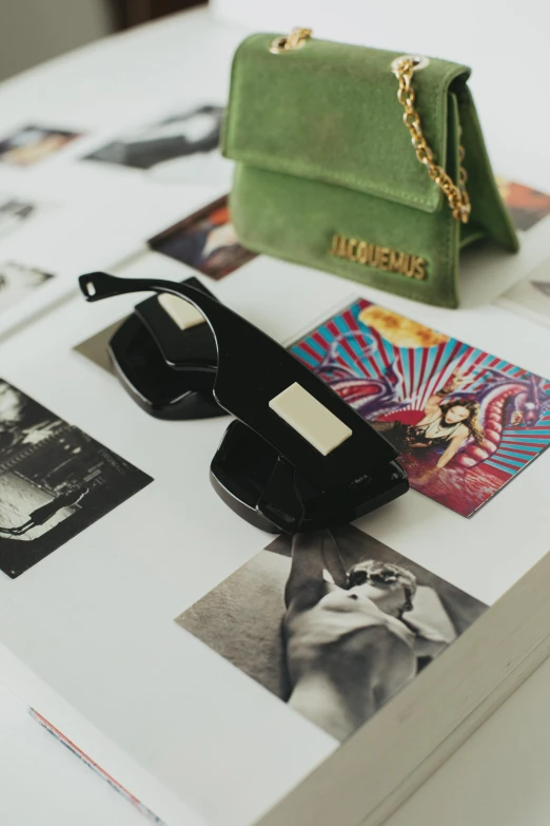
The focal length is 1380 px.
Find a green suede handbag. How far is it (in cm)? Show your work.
Pixel: (359, 162)
Edges: (231, 76), (511, 251)
Apparent span = √((511 - 231)² + (251 - 76)²) = 330 px
Actual span ≈ 16.5 cm
Distance = focal length · actual span / apparent span = 1380 · 16.5 / 330 = 69.0 cm
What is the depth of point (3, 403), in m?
0.668
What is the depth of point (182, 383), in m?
0.648
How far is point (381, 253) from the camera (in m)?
0.696
